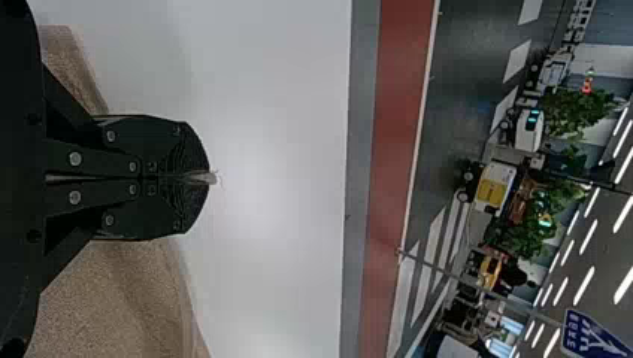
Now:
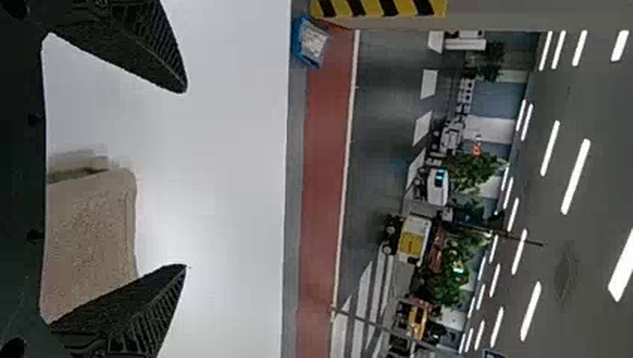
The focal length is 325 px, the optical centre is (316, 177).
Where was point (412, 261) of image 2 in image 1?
[490, 210]
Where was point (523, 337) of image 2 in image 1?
[616, 301]
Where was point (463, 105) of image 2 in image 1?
[575, 31]
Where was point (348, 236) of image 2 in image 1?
[420, 181]
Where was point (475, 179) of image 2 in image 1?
[579, 122]
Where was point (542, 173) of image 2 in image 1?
out of view
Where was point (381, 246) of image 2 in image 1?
[456, 193]
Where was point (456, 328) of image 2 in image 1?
[534, 281]
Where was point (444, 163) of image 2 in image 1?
[540, 103]
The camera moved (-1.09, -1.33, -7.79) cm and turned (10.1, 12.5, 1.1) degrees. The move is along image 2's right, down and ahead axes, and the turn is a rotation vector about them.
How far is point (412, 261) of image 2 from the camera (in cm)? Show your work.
In image 1: (490, 210)
Lens distortion: small
Corrected for the turn = (490, 210) rotated by (-10.1, -12.5, -1.1) degrees = (412, 262)
Parallax in y = 262 - 261 = 1 px, too small to triangulate
Depth by eye ≈ 536.7 cm
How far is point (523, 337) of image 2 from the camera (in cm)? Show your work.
In image 1: (616, 301)
Lens distortion: small
Corrected for the turn = (616, 301) rotated by (-10.1, -12.5, -1.1) degrees = (524, 341)
Parallax in y = 341 - 337 = 4 px, too small to triangulate
Depth by eye ≈ 614.2 cm
